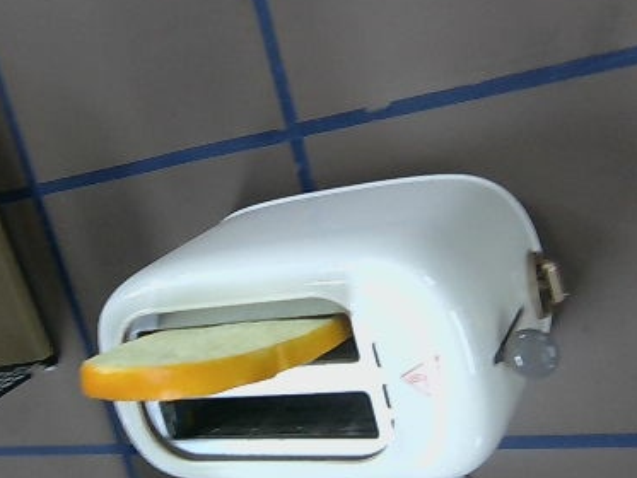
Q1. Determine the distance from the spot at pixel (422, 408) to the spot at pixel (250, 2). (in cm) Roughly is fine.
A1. 29

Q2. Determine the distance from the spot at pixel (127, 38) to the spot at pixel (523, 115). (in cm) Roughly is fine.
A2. 28

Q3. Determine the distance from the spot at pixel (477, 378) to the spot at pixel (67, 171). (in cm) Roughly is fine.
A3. 40

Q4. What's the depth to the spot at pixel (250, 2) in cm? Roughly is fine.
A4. 52

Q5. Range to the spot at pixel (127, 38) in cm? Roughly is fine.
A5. 56

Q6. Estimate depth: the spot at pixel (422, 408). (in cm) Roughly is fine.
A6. 37

